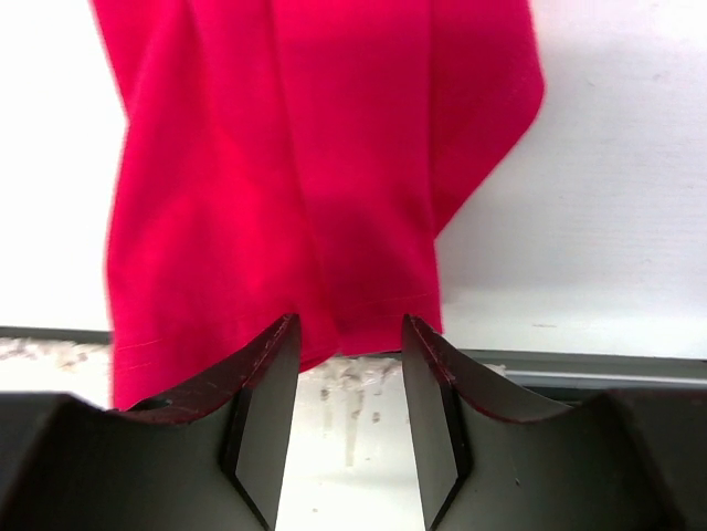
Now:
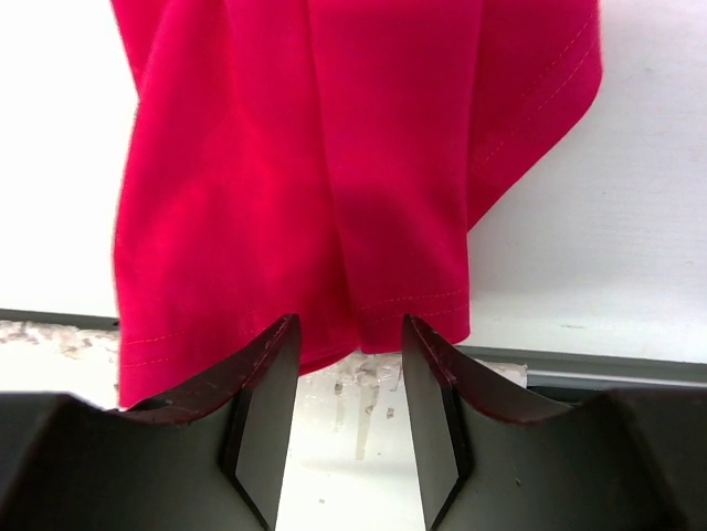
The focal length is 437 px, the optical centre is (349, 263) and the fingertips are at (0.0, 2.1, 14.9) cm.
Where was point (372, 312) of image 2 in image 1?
[349, 316]
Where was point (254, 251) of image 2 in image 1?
[236, 261]
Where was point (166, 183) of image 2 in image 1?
[152, 198]
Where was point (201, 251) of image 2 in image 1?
[186, 262]
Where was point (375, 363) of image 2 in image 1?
[358, 368]
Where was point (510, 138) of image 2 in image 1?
[466, 149]
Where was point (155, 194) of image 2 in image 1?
[142, 208]
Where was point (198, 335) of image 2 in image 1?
[185, 341]
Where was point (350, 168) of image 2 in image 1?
[321, 181]
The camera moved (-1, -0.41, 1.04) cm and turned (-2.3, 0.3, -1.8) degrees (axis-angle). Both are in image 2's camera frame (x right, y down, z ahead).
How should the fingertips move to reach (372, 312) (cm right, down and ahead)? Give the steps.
Match in image 1: (349, 316)
Lens distortion: small
Without the rotation = (349, 316) rotated by (2.3, -0.3, 1.8) degrees = (345, 298)
Parallax in x = 345 − 372 = -27 px
Pixels from centre = 345 − 349 = -4 px
Depth = (focal length × move right − pixels from centre × move ahead) ÷ parallax = (437 × (-1) − (-4) × 1.04) ÷ (-27) = (-437 − (-4.16)) ÷ (-27) = -432.84 ÷ (-27) = 16.0 cm
Right of the camera = (x − centre x) × depth ÷ focal length = (372 − 349) × 16.0 ÷ 437 = 0.8 cm
Down from the camera = (y − centre y) × depth ÷ focal length = (312 − 263) × 16.0 ÷ 437 = 1.8 cm
From the fingertips = (right, down, depth) − fingertips = (0.8, 1.8, 16.0) − (0.0, 2.1, 14.9) = (0.8, -0.3, 1.1) cm
Would closing now pinch that exact spot? maybe
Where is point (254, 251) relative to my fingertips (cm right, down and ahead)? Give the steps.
Match in image 1: (236, 261)
Lens distortion: small
Without the rotation = (236, 261) rotated by (2.3, -0.3, 1.8) degrees = (234, 240)
Parallax in x = 234 − 254 = -20 px
Pixels from centre = 234 − 349 = -115 px
Depth = (focal length × move right − pixels from centre × move ahead) ÷ parallax = (437 × (-1) − (-115) × 1.04) ÷ (-20) = (-437 − (-119.6)) ÷ (-20) = -317.4 ÷ (-20) = 15.9 cm
Right of the camera = (x − centre x) × depth ÷ focal length = (254 − 349) × 15.9 ÷ 437 = -3.5 cm
Down from the camera = (y − centre y) × depth ÷ focal length = (251 − 263) × 15.9 ÷ 437 = -0.4 cm
From the fingertips = (right, down, depth) − fingertips = (-3.5, -0.4, 15.9) − (0.0, 2.1, 14.9) = (-3.5, -2.5, 1.0) cm
Would closing now pinch that exact spot? no
